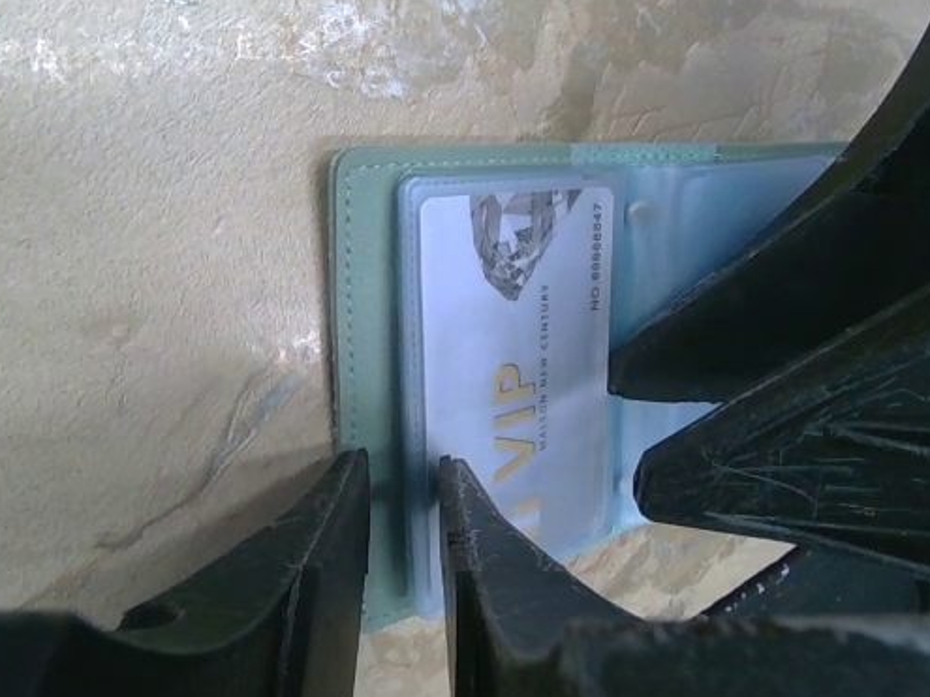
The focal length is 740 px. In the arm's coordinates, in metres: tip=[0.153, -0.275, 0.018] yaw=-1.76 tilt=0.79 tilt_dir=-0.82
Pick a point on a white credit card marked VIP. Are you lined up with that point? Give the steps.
White credit card marked VIP: at (513, 262)
Where the gripper would land if lowered vertically: (389, 465)
Gap right in the picture ≈ 0.028 m
Gap up in the picture ≈ 0.042 m
Picture right, in the arm's axes = (cos(yaw), sin(yaw)) = (cos(-1.76), sin(-1.76)) = (-0.188, -0.982)
Picture up, in the arm's axes = (-sin(yaw), cos(yaw)) = (0.982, -0.188)
Move = gap right * picture right + gap up * picture up = 0.028 * (-0.188, -0.982) + 0.042 * (0.982, -0.188) = (0.036, -0.035) m
Goal = tip + move = (0.153, -0.275) + (0.036, -0.035) = (0.189, -0.310) m
Distance to move = sqrt(0.036^2 + (-0.035)^2) = 0.050 m
Lined up (within 0.02 m)? 0.050 >= 0.02, so no
